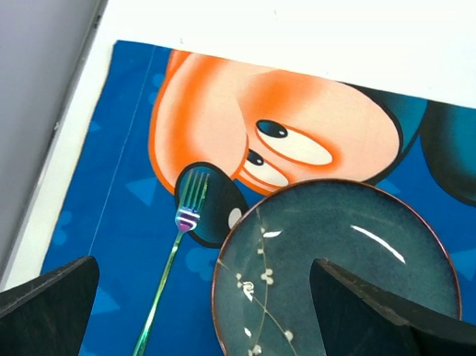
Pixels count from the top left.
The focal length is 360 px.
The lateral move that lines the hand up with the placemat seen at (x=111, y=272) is 9.9 cm to the left.
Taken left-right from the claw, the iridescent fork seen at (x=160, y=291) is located 5.0 cm to the left.
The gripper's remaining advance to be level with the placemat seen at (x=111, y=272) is 10.5 cm.
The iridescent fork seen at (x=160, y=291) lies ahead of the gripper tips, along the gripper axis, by 8.8 cm.
